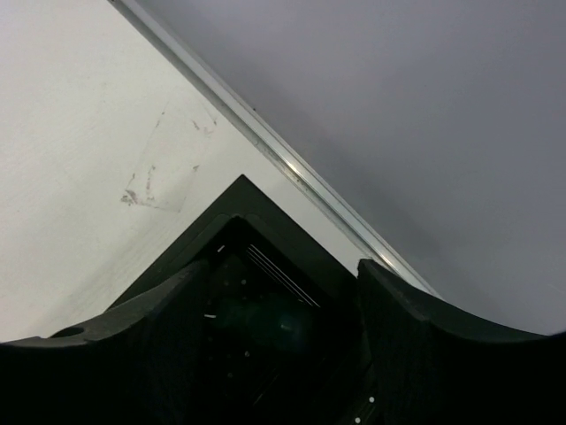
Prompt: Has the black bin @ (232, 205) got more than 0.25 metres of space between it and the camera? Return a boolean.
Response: false

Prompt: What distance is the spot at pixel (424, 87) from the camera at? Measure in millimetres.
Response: approx. 205 millimetres

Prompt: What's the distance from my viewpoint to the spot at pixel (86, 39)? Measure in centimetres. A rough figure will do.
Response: approx. 28 centimetres

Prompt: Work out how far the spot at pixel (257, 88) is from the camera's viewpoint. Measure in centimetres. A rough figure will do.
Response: approx. 32 centimetres

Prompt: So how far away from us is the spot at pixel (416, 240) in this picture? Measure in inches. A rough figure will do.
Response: approx. 12 inches

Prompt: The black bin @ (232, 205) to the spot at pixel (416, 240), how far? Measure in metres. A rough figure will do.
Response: approx. 0.22 metres

